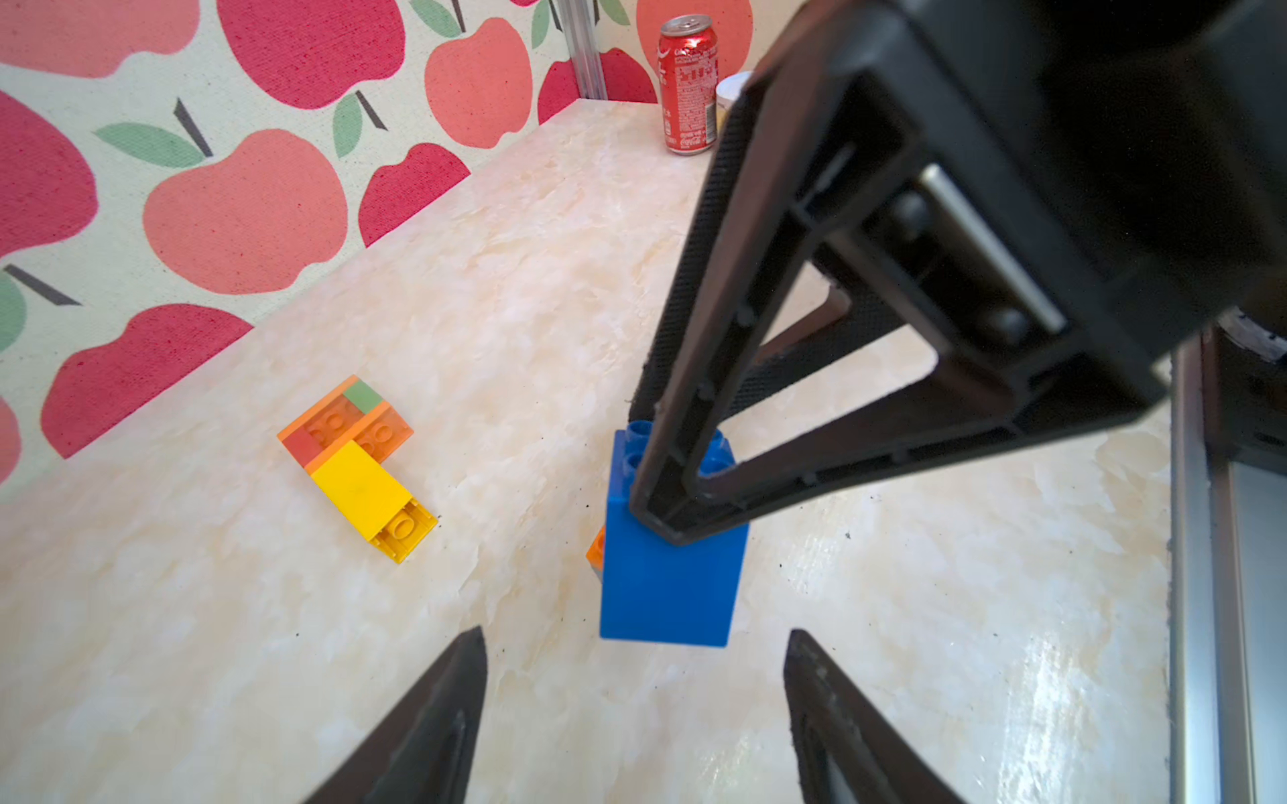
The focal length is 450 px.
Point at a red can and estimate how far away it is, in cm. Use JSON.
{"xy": [686, 48], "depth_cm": 46.2}
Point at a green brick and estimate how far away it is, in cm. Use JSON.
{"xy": [364, 397], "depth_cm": 33.0}
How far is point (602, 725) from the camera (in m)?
0.208
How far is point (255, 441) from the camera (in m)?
0.368
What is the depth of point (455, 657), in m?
0.082
